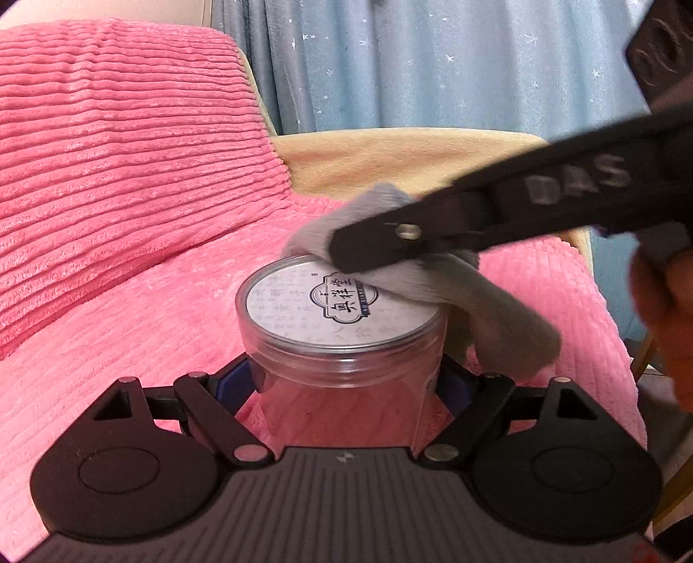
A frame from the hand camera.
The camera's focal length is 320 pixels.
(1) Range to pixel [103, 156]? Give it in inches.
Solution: 11.2 inches
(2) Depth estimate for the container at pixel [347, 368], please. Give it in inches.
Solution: 3.6 inches
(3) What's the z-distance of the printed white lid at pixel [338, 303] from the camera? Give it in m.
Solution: 0.110 metres
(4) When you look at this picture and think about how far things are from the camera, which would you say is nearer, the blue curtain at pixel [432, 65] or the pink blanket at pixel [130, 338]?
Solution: the pink blanket
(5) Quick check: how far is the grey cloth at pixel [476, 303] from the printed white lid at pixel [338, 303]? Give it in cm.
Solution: 5.0 centimetres
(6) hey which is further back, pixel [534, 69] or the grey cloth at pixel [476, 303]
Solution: pixel [534, 69]
